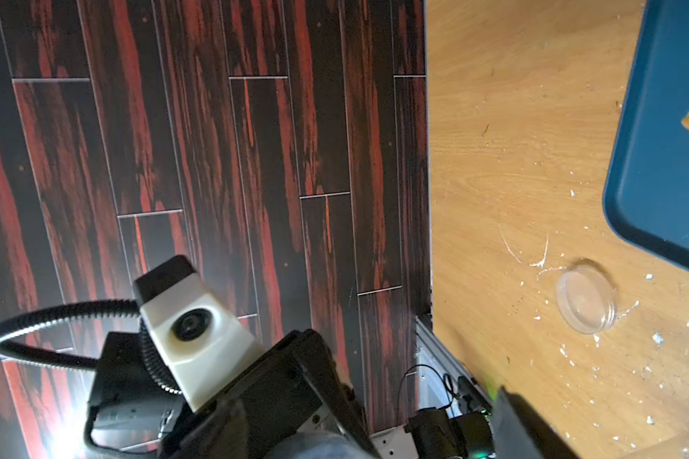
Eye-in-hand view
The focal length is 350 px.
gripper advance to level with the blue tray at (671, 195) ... 0.21 metres
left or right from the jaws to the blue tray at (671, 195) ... Right
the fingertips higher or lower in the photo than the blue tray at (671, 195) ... Lower
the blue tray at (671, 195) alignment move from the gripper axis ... Right: 0.25 metres, down: 0.03 metres
